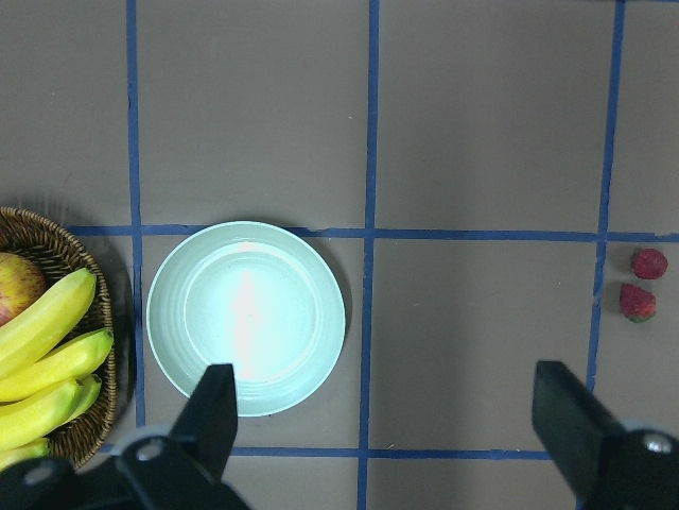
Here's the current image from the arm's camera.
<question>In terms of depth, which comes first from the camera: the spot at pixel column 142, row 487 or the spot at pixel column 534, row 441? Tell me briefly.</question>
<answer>Should be the spot at pixel column 142, row 487.</answer>
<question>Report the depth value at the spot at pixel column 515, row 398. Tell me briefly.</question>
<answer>Roughly 0.527 m.</answer>
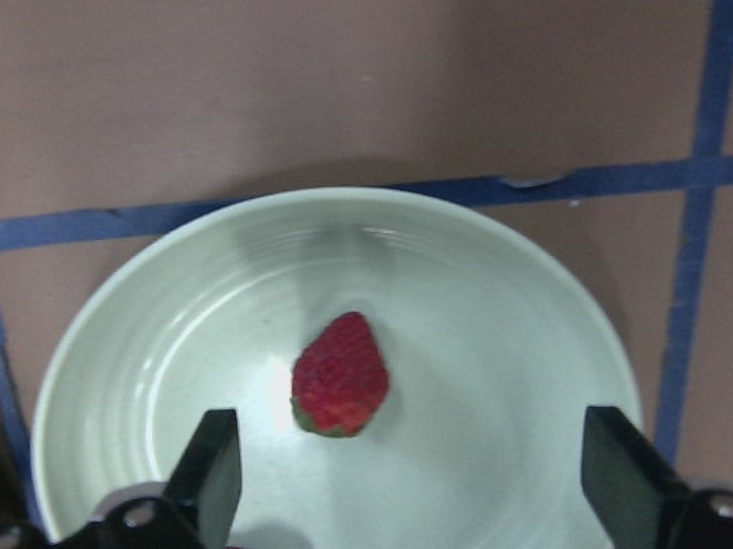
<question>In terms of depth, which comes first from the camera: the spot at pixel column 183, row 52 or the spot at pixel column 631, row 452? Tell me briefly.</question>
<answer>Should be the spot at pixel column 631, row 452.</answer>
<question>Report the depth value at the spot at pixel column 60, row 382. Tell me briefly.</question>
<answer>Roughly 0.200 m.</answer>
